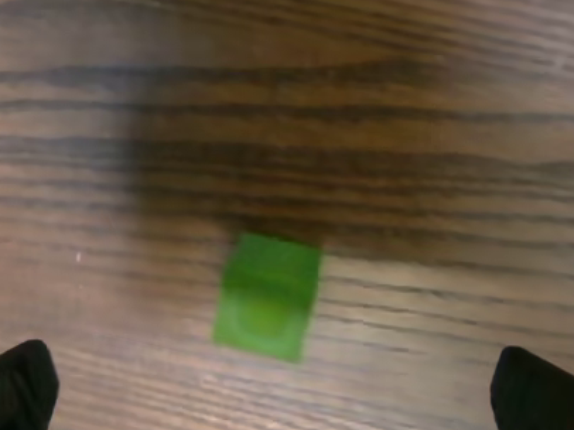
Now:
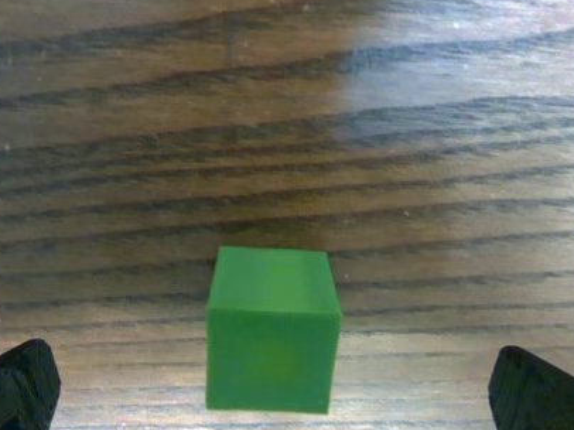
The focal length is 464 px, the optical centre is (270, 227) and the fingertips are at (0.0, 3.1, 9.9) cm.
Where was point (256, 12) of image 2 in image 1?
[295, 70]
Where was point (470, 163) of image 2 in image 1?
[440, 201]
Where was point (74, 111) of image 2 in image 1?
[158, 119]
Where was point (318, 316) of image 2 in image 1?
[299, 302]
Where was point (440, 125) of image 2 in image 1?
[419, 170]
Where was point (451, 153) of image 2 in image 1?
[426, 191]
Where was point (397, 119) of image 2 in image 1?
[388, 161]
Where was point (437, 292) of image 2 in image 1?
[412, 297]
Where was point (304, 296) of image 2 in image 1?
[293, 284]
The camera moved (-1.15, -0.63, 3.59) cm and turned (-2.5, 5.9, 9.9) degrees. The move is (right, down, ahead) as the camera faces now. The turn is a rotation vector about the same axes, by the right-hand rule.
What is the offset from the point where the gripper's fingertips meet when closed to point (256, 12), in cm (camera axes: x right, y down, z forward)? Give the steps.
In image 1: (295, 70)
Lens distortion: small
With the camera's turn undone = (295, 70) rotated by (2.5, -5.9, -9.9) degrees = (218, 49)
Parallax in x = 218 - 256 = -38 px
Pixels from centre = 218 - 270 = -52 px
Depth = (focal length · move right - pixels from centre · move ahead) / parallax = (464 · (-1.15) - (-52) · 3.59) / (-38) = (-533.6 - (-186.68)) / (-38) = -346.92 / (-38) = 9.1 cm
Right of the camera = (x - centre x) · depth / focal length = (256 - 270) · 9.1 / 464 = -0.3 cm
Down from the camera = (y - centre y) · depth / focal length = (12 - 227) · 9.1 / 464 = -4.2 cm
Offset = (right, down, depth) - fingertips = (-0.3, -4.2, 9.1) - (0.0, 3.1, 9.9) = (-0.3, -7.3, -0.8) cm
Would closing now pinch that exact spot? no
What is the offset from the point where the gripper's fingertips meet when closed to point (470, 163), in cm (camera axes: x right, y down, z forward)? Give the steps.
In image 1: (440, 201)
Lens distortion: small
With the camera's turn undone = (440, 201) rotated by (2.5, -5.9, -9.9) degrees = (380, 158)
Parallax in x = 380 - 470 = -90 px
Pixels from centre = 380 - 270 = 110 px
Depth = (focal length · move right - pixels from centre · move ahead) / parallax = (464 · (-1.15) - 110 · 3.59) / (-90) = (-533.6 - 394.9) / (-90) = -928.5 / (-90) = 10.3 cm
Right of the camera = (x - centre x) · depth / focal length = (470 - 270) · 10.3 / 464 = 4.4 cm
Down from the camera = (y - centre y) · depth / focal length = (163 - 227) · 10.3 / 464 = -1.4 cm
Offset = (right, down, depth) - fingertips = (4.4, -1.4, 10.3) - (0.0, 3.1, 9.9) = (4.4, -4.5, 0.4) cm
Would closing now pinch that exact spot? no
